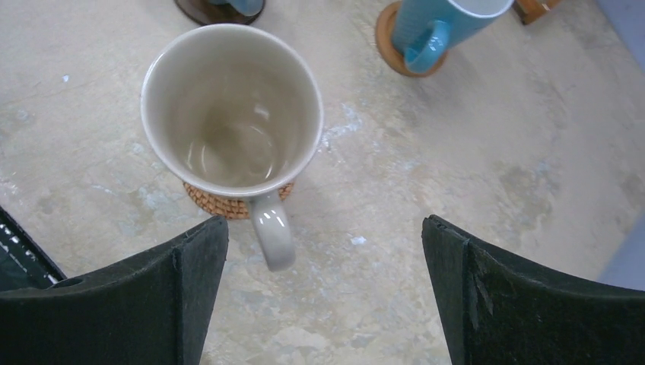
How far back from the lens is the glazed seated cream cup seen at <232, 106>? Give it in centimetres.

~25.3 cm

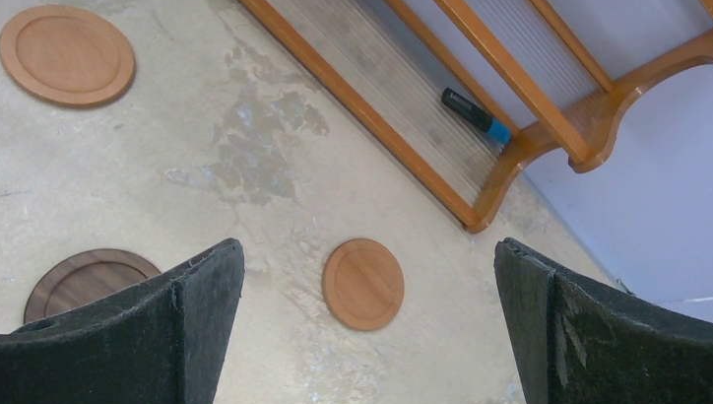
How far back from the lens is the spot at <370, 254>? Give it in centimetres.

~43.3 cm

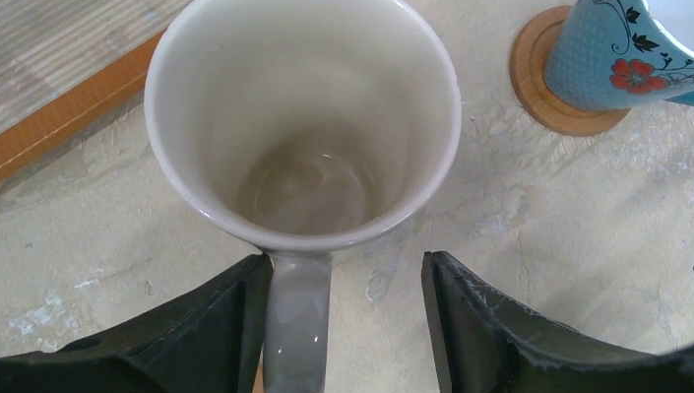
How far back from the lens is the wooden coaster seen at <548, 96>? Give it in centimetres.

~26.8 cm

